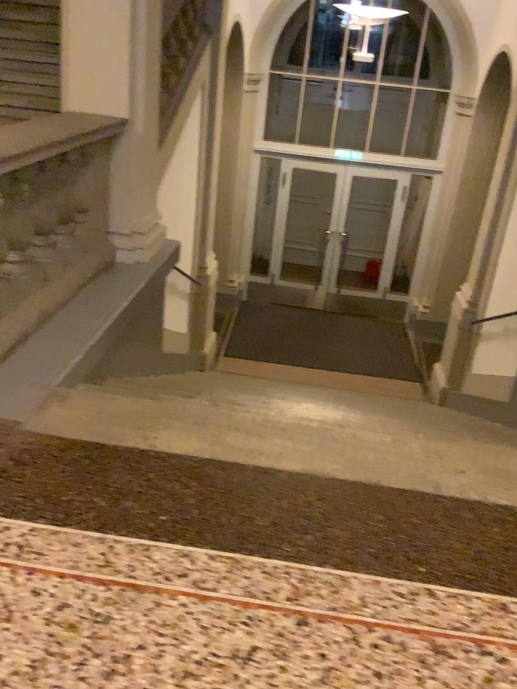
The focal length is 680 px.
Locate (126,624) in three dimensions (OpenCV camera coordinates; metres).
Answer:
(-0.33, 0.71, 1.76)

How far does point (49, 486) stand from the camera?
2213 millimetres

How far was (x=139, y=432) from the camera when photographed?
2543 mm

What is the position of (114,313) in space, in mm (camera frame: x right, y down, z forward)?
(-754, -162, 3575)

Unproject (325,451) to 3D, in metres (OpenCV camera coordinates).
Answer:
(0.25, 0.40, 2.57)

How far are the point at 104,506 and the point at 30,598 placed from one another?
0.41m

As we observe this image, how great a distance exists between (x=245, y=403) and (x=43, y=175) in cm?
158

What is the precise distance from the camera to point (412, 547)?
212 centimetres

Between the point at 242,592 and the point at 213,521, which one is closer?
the point at 242,592

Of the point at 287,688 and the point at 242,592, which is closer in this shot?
the point at 287,688

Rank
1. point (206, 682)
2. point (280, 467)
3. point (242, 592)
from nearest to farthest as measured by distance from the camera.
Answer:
1. point (206, 682)
2. point (242, 592)
3. point (280, 467)

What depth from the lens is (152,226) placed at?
469 centimetres

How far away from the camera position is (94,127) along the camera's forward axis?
3.66 m

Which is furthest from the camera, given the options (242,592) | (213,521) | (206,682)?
(213,521)

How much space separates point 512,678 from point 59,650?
3.65ft

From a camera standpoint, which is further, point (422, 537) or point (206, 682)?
point (422, 537)

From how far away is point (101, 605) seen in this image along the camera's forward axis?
180 centimetres

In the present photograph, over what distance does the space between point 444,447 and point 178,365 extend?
2356 mm

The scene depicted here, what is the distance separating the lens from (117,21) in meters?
3.86

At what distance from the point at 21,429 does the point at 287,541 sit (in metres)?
1.07

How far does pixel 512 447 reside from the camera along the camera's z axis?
2833 millimetres

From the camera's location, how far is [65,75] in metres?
4.06

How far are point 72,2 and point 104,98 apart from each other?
545 mm
